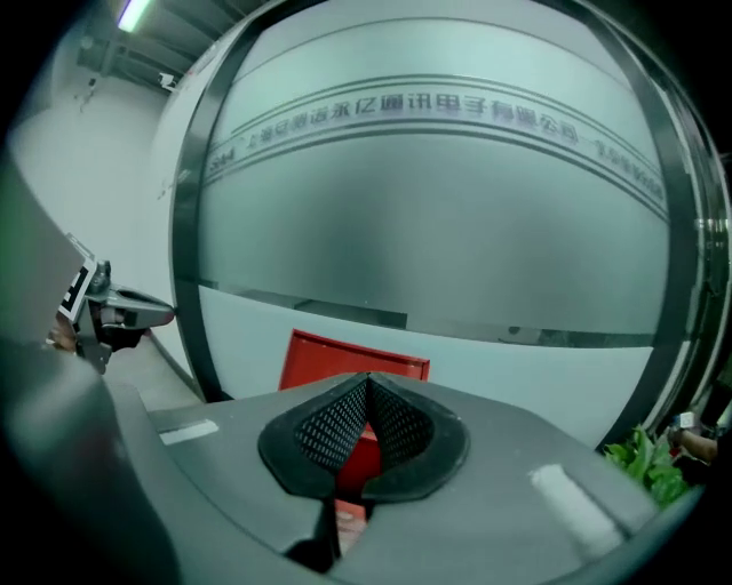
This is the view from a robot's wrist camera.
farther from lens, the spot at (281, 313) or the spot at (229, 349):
The spot at (229, 349).
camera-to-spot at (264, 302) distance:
495 millimeters.
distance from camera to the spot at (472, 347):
350 millimeters.
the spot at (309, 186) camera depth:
387 millimeters.
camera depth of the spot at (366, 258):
383 millimeters.
